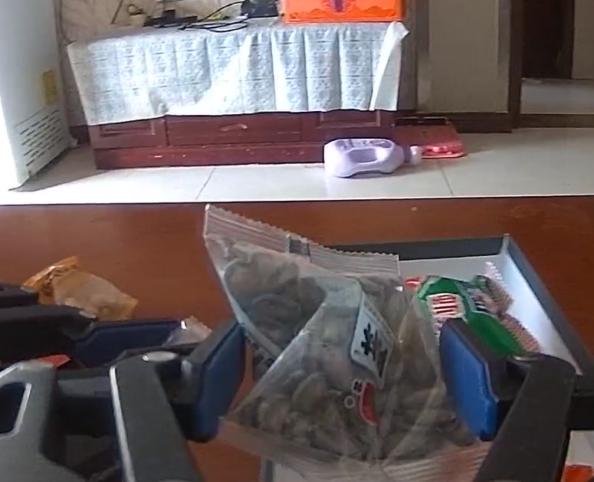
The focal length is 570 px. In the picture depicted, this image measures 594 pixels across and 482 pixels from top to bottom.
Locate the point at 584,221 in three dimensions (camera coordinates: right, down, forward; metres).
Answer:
(0.282, -0.016, 0.512)

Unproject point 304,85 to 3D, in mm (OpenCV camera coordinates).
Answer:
(23, -543, 1946)

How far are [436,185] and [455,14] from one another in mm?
835

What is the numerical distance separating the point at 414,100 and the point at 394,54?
1.777ft

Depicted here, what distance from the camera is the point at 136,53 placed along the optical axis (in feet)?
6.424

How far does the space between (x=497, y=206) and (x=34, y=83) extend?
211.4 cm

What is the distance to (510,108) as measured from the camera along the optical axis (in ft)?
7.596

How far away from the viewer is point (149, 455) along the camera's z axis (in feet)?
0.224

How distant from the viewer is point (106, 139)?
2143 mm

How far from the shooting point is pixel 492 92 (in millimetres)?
2295

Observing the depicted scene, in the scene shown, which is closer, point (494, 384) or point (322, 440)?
point (494, 384)

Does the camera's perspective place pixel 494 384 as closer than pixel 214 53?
Yes

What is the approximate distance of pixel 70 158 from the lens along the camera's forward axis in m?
2.366

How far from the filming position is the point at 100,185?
204.2 centimetres

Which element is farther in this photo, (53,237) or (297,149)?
(297,149)

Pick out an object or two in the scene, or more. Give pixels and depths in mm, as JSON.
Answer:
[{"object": "low wooden cabinet", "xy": [247, 127], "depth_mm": 2063}, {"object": "seed bag", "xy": [330, 358], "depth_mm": 124}, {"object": "white appliance", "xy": [17, 67], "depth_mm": 1969}, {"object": "pale cloth", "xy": [238, 67], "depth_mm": 1940}]

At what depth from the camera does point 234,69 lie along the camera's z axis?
194.6cm

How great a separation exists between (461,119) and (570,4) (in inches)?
69.04
